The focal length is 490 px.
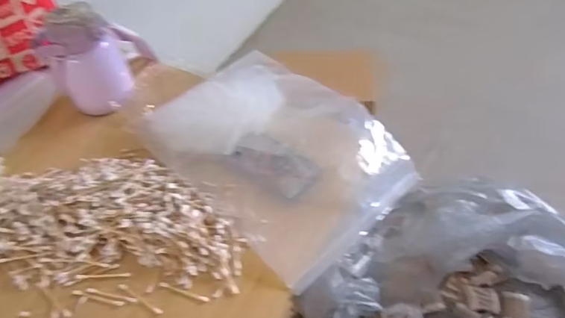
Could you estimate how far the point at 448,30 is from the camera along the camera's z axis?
1804 millimetres

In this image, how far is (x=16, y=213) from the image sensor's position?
0.659m

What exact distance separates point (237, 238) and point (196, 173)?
134 mm

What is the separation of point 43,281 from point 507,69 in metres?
1.559

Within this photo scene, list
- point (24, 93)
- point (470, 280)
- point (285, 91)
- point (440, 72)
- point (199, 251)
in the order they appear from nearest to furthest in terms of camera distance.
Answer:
point (199, 251) < point (285, 91) < point (24, 93) < point (470, 280) < point (440, 72)

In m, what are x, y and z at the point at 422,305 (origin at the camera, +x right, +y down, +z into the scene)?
(0.303, 0.317, 1.053)

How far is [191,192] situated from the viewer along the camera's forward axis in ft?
2.203

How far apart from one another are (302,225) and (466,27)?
1417 mm

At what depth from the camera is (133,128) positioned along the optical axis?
2.675ft

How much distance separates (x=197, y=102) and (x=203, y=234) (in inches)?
9.53

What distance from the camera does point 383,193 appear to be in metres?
0.693

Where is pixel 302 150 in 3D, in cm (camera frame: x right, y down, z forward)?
(3.1, -1.3, 72.6)

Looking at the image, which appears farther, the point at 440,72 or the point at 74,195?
the point at 440,72

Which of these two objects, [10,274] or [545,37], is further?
[545,37]

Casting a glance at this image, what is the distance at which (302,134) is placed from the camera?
2.434 ft

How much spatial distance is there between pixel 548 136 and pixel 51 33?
144.6 cm

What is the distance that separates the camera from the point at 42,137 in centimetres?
78.2

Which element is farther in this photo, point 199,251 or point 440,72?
point 440,72

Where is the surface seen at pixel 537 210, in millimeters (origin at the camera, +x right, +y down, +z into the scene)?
(522, 106, 998)

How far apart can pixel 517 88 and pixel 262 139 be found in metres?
1.227

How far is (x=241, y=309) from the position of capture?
582mm

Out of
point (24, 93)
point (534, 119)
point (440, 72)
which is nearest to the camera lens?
point (24, 93)

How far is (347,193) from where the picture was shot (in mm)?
681
